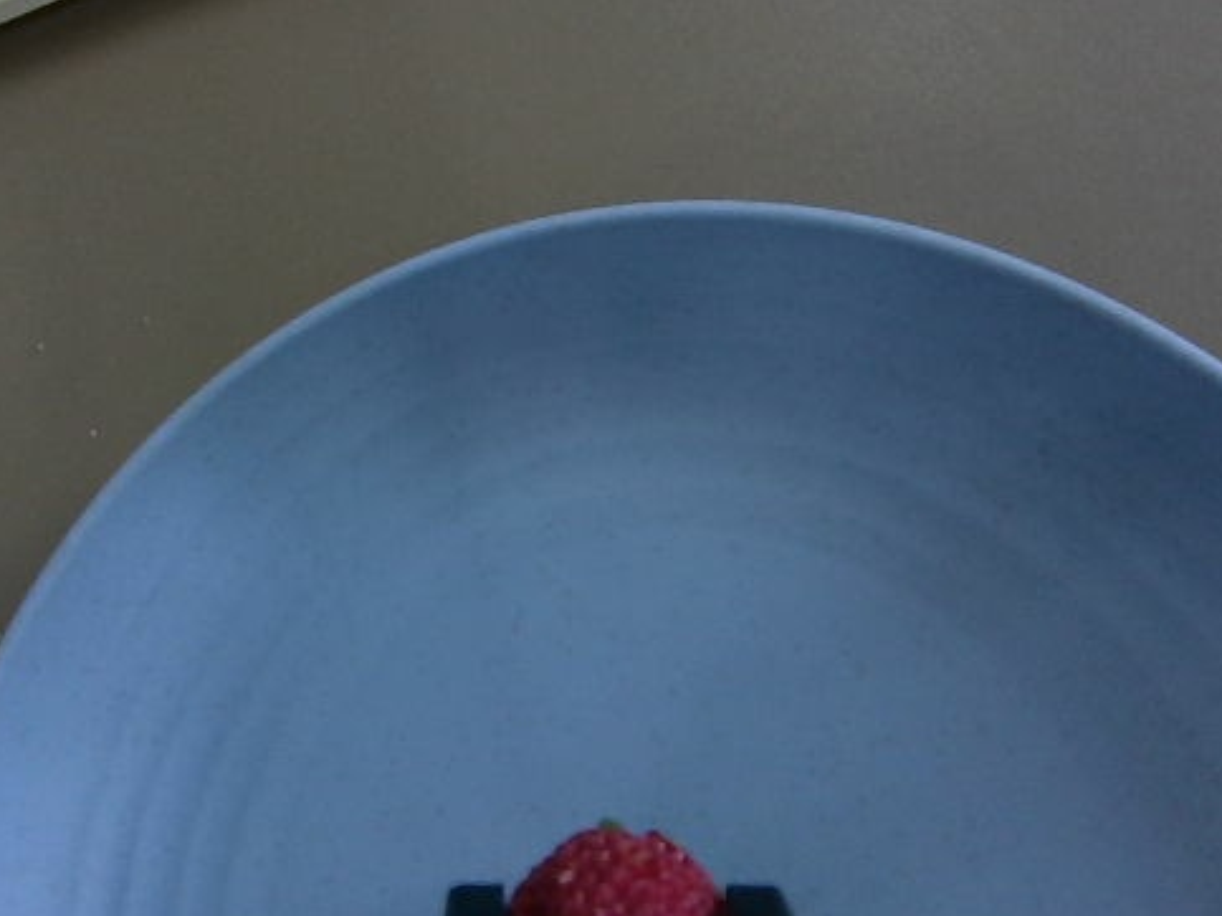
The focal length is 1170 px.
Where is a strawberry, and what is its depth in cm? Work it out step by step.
Position in the image: (608, 874)
Endpoints: (530, 872), (707, 872)
Apparent size = 707 - 530 = 177 px
True size ≈ 2.0 cm
Distance = focal length * true size / apparent size = 1170 * 2.0 / 177 = 13.2 cm
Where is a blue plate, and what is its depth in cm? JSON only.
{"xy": [823, 545], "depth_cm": 18.2}
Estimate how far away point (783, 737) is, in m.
0.176
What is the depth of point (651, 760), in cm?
18.0
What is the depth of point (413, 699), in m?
0.191
